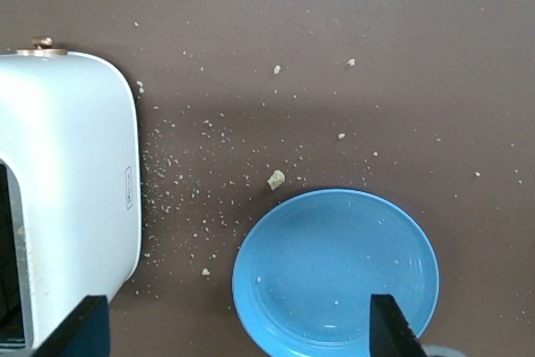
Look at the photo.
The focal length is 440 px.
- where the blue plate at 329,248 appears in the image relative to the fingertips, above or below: above
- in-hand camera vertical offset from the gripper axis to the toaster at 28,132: up by 5.6 centimeters
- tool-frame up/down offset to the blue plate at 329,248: down by 7.2 centimeters
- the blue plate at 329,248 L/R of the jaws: right
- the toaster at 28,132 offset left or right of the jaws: left by 13.4 centimeters
